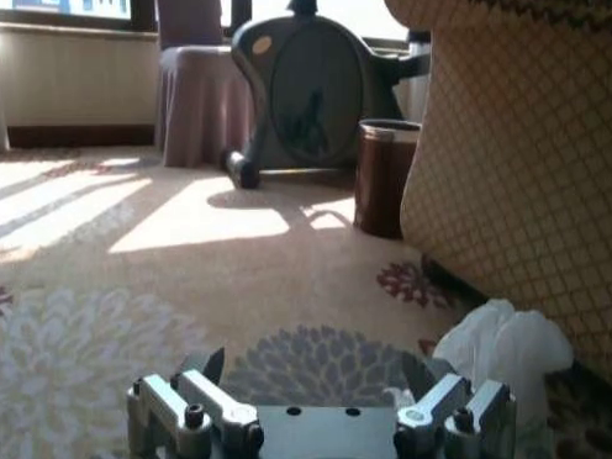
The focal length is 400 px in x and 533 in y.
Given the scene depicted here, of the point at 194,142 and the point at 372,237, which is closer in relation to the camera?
the point at 372,237

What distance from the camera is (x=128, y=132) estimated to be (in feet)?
7.63

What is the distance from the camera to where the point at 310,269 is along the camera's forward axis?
1.03 meters

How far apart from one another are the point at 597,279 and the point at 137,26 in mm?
2466

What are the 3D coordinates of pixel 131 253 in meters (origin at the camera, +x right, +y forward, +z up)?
(-0.469, 1.060, -0.048)

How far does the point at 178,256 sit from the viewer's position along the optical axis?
1.05 meters

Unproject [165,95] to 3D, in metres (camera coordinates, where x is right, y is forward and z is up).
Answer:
(-0.723, 2.039, 0.517)

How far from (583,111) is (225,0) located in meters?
2.30

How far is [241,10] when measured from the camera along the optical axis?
100.68 inches

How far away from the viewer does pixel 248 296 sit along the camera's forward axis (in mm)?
896

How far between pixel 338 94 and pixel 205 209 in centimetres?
82.2

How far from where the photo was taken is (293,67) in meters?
1.78

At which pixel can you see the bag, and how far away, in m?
(507, 347), 0.475 m

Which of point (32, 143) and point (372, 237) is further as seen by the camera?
point (32, 143)

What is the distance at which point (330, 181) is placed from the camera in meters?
1.79

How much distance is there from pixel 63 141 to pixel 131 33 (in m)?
0.59

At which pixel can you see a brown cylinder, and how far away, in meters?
[384, 175], 1.221 meters

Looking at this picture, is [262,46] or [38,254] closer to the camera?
[38,254]

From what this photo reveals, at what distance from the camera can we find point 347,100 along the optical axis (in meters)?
1.91
